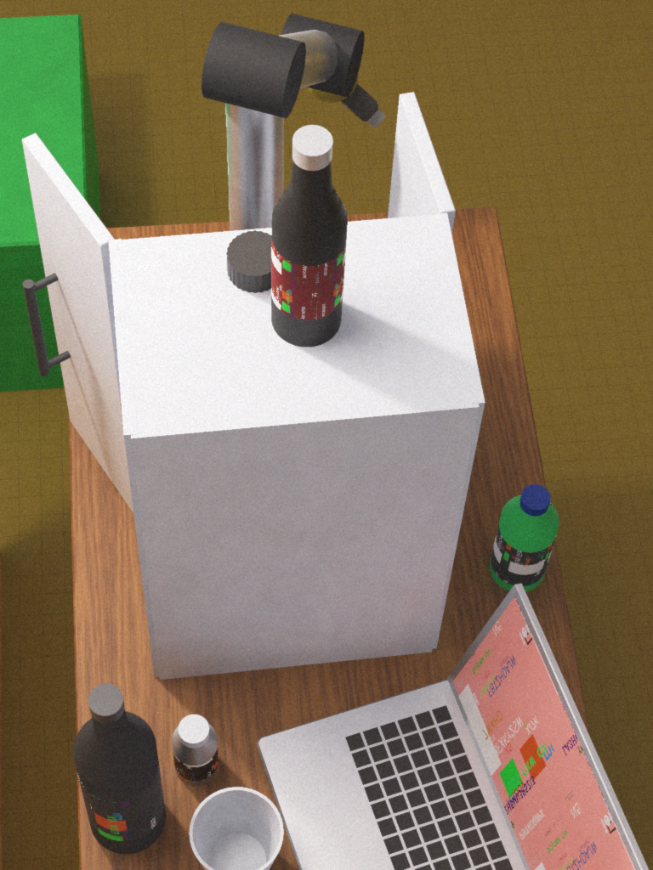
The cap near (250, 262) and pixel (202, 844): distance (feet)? 2 feet
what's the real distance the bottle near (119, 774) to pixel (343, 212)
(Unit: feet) 2 feet
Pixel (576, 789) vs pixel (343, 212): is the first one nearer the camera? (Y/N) N
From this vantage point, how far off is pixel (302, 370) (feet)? 5 feet
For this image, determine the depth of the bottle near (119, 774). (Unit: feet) 5 feet
